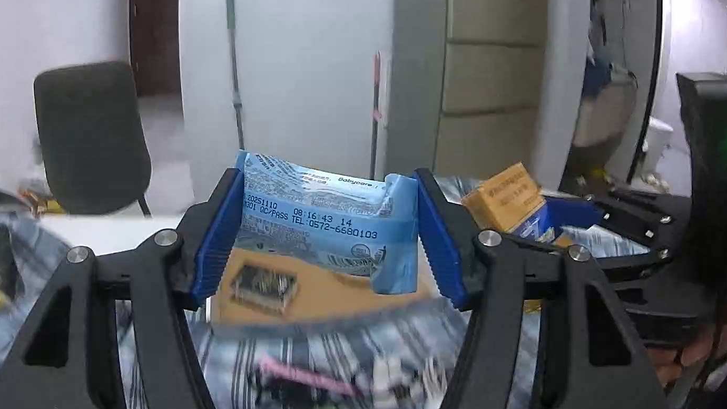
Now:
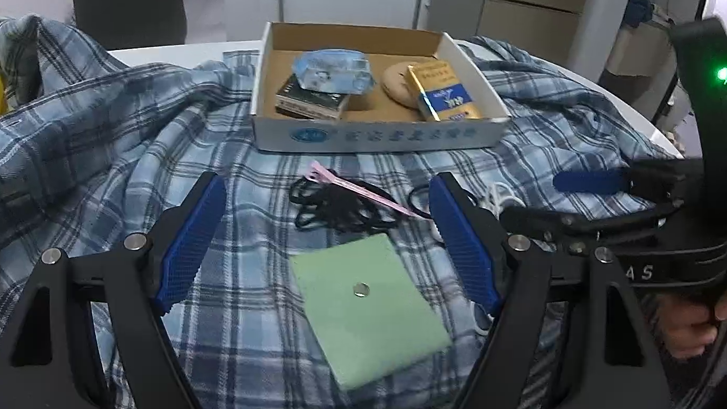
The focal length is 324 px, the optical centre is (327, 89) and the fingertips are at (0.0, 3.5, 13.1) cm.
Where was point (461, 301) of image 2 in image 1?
out of view
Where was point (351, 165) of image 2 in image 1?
[301, 351]
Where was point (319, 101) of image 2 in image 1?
[267, 292]
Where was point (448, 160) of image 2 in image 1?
[394, 332]
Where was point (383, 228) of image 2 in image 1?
[332, 404]
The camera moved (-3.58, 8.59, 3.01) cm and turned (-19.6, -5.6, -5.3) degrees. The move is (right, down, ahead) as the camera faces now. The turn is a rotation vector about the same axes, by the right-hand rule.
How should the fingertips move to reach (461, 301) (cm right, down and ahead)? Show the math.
In image 1: out of view, so can't triangulate
Depth ≈ 16.0 cm
Right of the camera ≈ 8.5 cm
Down from the camera ≈ 13.4 cm
From the fingertips = (right, down, depth) - fingertips = (8.5, 13.4, 16.0) - (0.0, 3.5, 13.1) = (8.5, 9.9, 2.9) cm
If I closed now, would that point be between the fingertips? no
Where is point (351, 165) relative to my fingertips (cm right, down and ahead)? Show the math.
In image 1: (301, 351)
Lens distortion: too large to triangulate
Depth ≈ 27.1 cm
Right of the camera = (x - centre x) · depth / focal length = (351 - 327) · 27.1 / 324 = 2.0 cm
Down from the camera = (y - centre y) · depth / focal length = (165 - 89) · 27.1 / 324 = 6.4 cm
From the fingertips = (right, down, depth) - fingertips = (2.0, 6.4, 27.1) - (0.0, 3.5, 13.1) = (2.0, 2.9, 14.0) cm
If I closed now, would that point be between the fingertips? no
